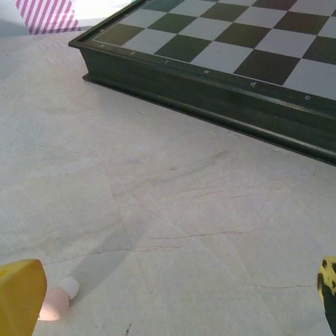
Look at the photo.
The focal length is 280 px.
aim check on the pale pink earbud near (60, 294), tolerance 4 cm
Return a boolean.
False
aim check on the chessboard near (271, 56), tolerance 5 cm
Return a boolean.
False
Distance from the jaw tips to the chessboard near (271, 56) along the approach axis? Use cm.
About 17.4 cm.
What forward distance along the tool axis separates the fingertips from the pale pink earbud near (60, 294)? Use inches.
About 1.5 in.
